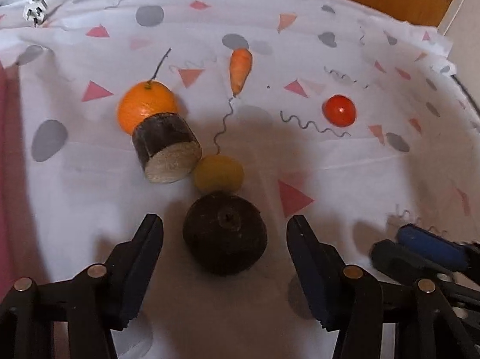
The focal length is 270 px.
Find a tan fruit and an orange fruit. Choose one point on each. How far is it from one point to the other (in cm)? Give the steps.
Tan fruit: pixel (218, 172), depth ≈ 14.9 cm
Orange fruit: pixel (151, 98), depth ≈ 15.7 cm
Difference in the image plane ≈ 6.0 cm
Depth difference = 15.7 - 14.9 = 0.8 cm
Total distance = √(difference in the image plane² + depth difference²) = √(6.0² + 0.8²) = 6.1 cm
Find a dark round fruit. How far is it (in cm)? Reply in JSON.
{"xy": [225, 232], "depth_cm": 12.3}
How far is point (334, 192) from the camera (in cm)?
18.1
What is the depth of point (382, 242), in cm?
12.4
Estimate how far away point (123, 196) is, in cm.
14.1
